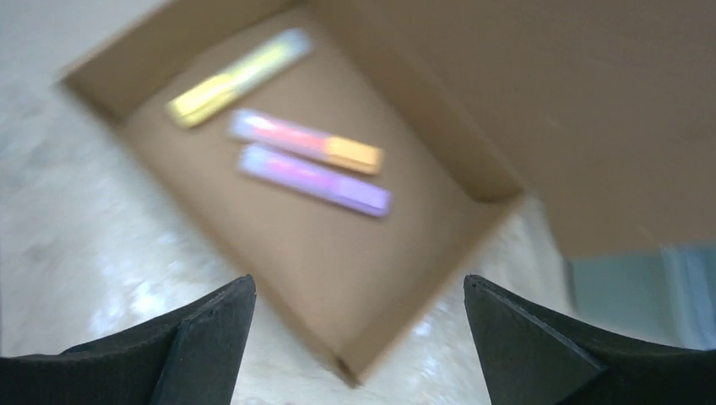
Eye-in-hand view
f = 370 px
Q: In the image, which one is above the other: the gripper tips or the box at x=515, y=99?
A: In the image, the box at x=515, y=99 is above the gripper tips.
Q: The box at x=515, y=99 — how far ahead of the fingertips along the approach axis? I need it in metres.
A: Looks like 0.119 m.
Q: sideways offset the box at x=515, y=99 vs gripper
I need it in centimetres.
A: Should be 9.4 cm right.
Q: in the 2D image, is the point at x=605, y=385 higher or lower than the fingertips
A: The point at x=605, y=385 is lower in the 2D image.
